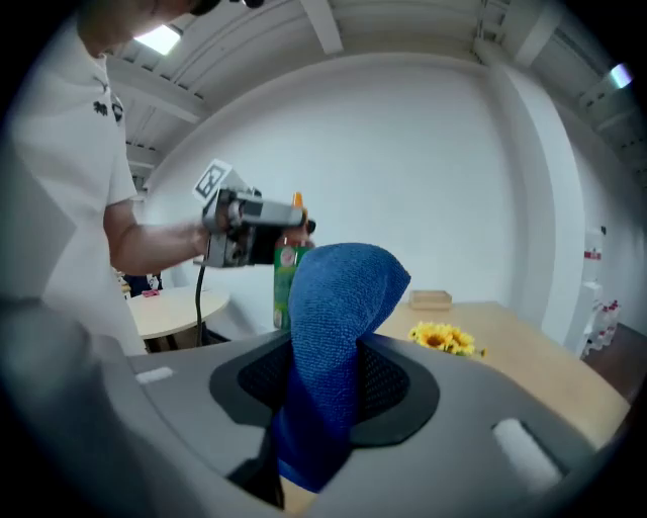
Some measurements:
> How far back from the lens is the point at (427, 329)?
~13.4 in
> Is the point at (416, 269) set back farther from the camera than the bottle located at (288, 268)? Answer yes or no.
Yes
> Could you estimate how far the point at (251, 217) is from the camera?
~6.9 in
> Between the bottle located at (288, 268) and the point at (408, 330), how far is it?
~25.8 in
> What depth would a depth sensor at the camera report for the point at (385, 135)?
~30.7 in
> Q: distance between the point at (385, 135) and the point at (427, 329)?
~42.0 in
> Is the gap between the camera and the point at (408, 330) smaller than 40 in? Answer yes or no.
Yes
